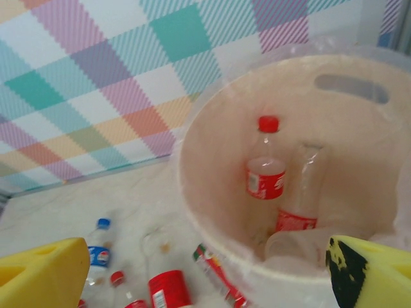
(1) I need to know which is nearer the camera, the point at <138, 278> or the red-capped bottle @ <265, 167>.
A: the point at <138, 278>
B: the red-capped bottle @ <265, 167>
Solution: B
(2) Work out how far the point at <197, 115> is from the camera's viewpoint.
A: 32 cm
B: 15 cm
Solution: A
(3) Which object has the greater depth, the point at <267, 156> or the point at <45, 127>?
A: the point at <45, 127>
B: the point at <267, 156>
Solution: A
